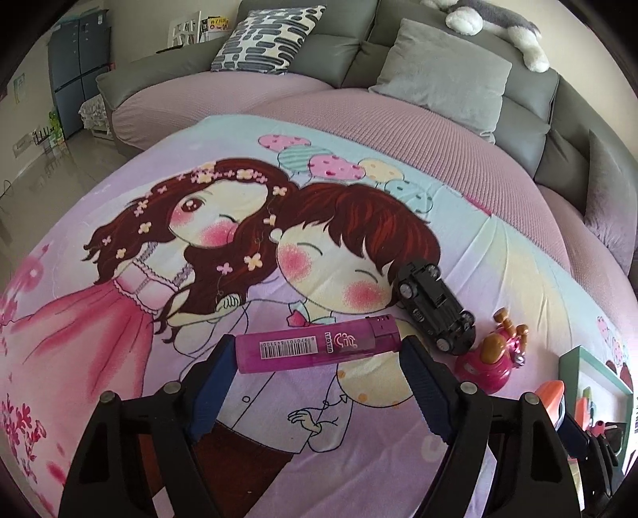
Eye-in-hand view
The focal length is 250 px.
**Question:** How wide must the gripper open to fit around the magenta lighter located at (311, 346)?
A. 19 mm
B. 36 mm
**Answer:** A

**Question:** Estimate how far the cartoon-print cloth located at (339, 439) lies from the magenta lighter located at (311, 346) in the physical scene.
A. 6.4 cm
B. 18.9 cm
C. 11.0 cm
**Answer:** A

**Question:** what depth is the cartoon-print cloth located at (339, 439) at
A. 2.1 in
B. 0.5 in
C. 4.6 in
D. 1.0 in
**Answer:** C

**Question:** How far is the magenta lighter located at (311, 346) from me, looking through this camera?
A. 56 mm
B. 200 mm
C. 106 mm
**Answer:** C

